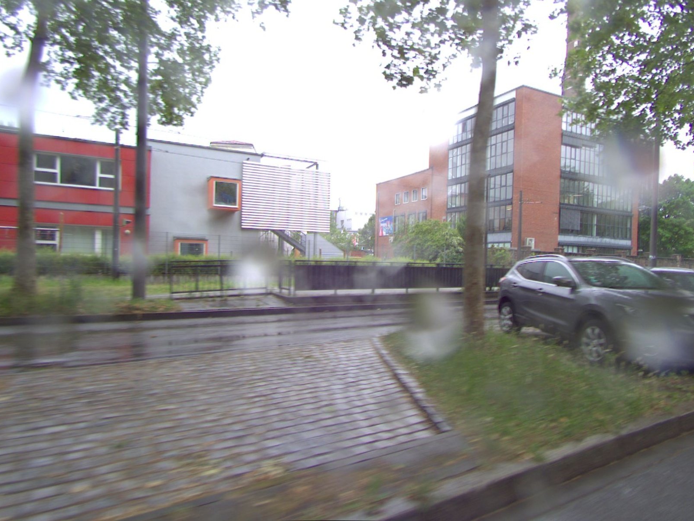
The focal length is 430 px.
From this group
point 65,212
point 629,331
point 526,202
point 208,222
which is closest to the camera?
point 629,331

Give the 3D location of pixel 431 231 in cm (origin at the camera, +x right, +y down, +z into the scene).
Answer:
(692, -230, 3536)

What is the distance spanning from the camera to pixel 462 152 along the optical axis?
630cm

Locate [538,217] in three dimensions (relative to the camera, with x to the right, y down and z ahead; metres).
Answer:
(18.93, -4.07, 42.73)

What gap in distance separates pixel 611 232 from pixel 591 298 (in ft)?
162

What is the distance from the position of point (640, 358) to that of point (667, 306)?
83 cm

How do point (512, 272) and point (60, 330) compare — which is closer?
point (512, 272)

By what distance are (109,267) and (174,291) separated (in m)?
8.98

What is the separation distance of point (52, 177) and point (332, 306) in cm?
1771

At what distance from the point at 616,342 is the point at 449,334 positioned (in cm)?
218

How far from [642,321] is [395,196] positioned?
55202 millimetres

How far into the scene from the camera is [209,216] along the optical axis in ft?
83.9

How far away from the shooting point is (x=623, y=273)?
6.07 metres

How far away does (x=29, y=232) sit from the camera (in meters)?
9.33

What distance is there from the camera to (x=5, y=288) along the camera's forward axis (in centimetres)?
882

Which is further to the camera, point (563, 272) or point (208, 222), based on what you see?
point (208, 222)

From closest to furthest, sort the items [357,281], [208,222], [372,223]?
[357,281] → [208,222] → [372,223]

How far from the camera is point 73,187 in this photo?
21904mm

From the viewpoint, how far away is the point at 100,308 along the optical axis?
30.4ft

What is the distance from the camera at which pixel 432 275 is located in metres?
15.5

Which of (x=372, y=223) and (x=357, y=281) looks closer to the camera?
(x=357, y=281)

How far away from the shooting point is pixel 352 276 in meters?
13.7

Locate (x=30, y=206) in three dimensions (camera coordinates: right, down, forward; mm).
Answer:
(-7125, -1159, 9407)
